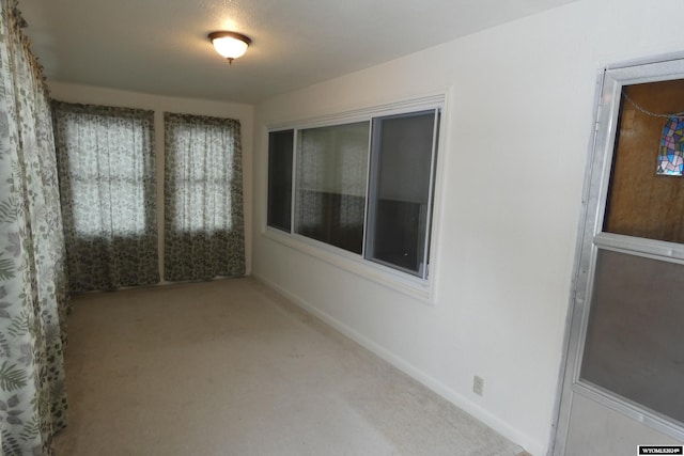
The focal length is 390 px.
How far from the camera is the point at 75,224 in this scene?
4340mm

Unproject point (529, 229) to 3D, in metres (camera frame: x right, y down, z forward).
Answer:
(1.01, 0.01, 2.09)

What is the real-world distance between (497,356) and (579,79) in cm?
155

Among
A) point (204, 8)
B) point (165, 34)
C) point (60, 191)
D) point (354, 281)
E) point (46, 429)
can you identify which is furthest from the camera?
point (60, 191)

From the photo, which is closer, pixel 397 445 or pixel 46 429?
pixel 46 429

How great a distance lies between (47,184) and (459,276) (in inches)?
120

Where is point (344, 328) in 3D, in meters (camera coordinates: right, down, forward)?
(0.03, 0.95, 3.65)

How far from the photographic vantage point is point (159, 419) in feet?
7.61

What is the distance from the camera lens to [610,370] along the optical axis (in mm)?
1840

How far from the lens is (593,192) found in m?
1.82

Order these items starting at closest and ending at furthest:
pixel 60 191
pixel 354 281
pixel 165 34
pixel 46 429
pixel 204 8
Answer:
pixel 46 429, pixel 204 8, pixel 165 34, pixel 354 281, pixel 60 191

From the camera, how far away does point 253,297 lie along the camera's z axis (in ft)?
15.3

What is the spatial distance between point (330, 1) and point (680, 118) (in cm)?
168

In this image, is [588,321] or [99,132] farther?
[99,132]

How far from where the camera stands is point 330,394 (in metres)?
2.65

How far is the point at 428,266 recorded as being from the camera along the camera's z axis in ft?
9.11

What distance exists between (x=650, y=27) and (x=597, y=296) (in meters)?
1.20

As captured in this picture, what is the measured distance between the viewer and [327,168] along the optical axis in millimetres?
4012

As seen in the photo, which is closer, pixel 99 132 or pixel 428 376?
pixel 428 376

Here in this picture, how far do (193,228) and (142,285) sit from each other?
954 millimetres

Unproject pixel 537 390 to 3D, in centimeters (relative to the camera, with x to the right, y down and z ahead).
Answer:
(105, 88, 209)

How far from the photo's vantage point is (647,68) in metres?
1.64

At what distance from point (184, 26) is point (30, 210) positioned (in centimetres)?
141
